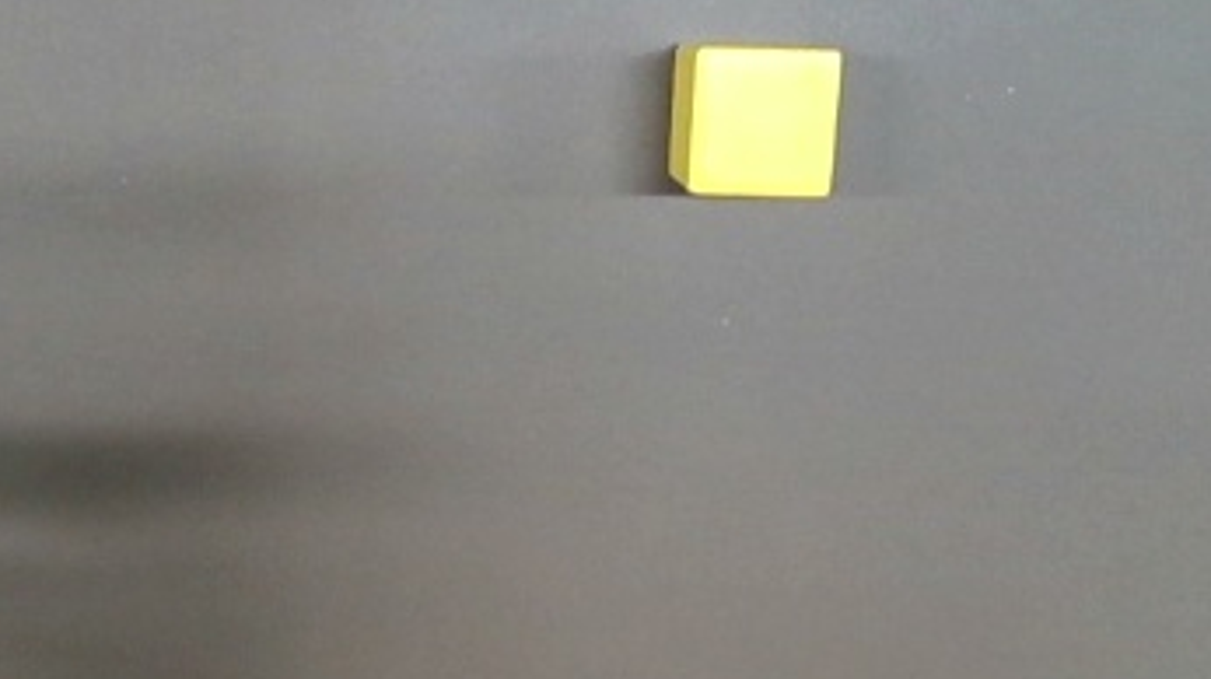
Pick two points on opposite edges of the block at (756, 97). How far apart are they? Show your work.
Real span: about 5.2 cm
Endpoints: (756, 43), (756, 197)
Apparent span = 197 - 43 = 154 px
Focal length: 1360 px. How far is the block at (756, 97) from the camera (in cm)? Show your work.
Depth = focal length * real span / apparent span = 1360 * 5.2 / 154 = 45.9 cm
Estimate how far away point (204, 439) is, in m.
0.54
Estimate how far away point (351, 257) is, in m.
0.52
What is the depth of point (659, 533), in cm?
55.0
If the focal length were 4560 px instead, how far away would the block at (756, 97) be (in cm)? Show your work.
Depth = focal length * real span / apparent span = 4560 * 5.2 / 154 = 154.0 cm
